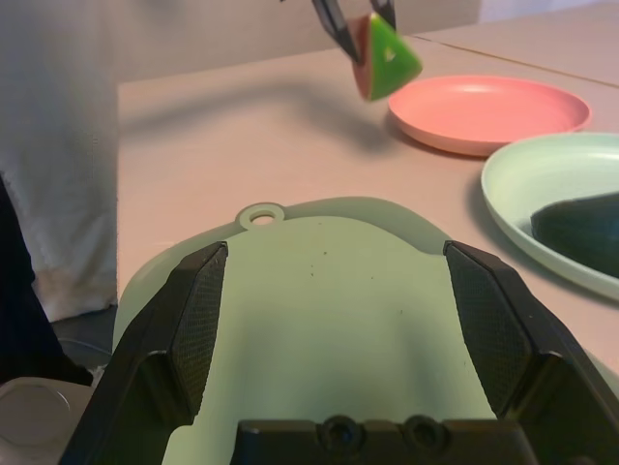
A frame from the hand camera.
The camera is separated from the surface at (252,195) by 322 millimetres.
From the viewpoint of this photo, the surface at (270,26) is 834 millimetres away.
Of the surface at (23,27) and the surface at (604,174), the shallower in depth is the surface at (604,174).
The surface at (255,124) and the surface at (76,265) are 836 millimetres apart.
